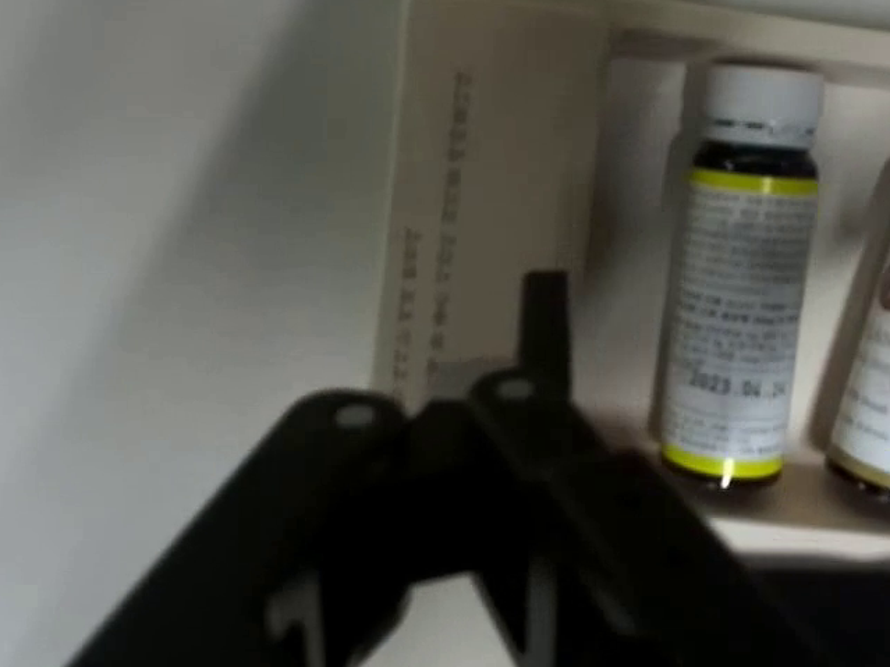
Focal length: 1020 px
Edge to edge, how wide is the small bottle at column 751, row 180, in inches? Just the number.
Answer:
0.9
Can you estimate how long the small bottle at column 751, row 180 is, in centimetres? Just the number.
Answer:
8.0
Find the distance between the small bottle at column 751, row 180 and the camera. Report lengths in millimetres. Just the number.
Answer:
188
